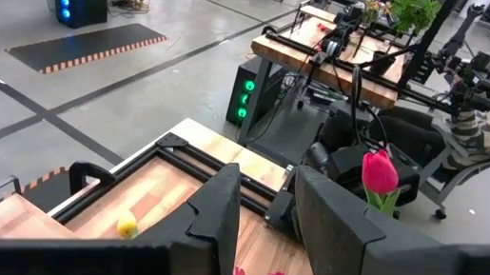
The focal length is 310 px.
Query: How far must I push the gripper forward so the fingertips line up with the red tulip at [380, 171]?
1: 18.9cm
2: 8.8cm
3: 1.9cm
4: 4.1cm
Result: 1
Query: Find the left/right offset of the red tulip at [380, 171] relative to the tips of the gripper.
1: left by 13.2cm
2: right by 13.2cm
Result: 2
